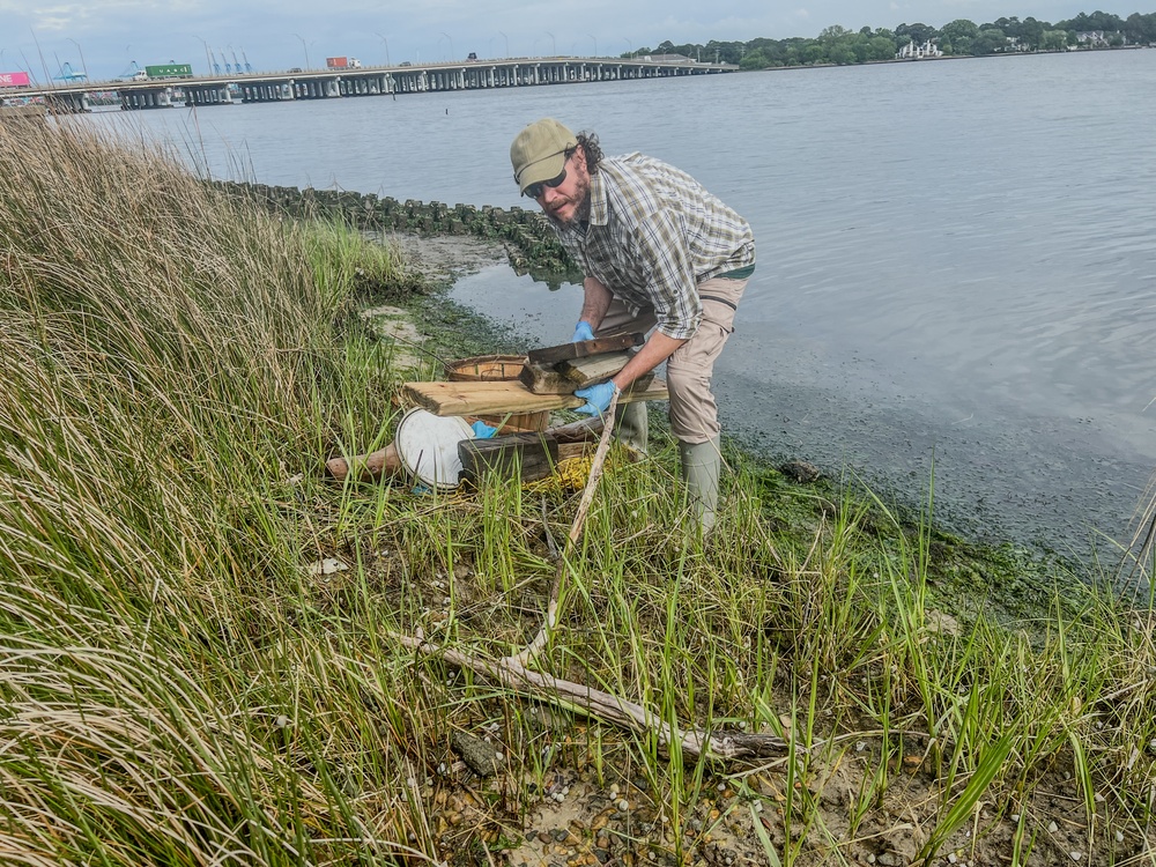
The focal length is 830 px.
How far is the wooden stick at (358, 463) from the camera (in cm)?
416.0
